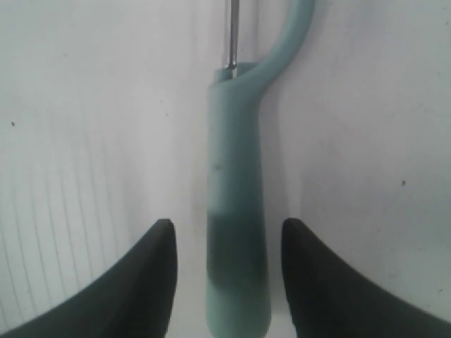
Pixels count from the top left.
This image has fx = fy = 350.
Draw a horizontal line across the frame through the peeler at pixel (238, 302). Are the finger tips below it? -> No.
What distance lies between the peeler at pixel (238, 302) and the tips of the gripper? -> 0.019 m.
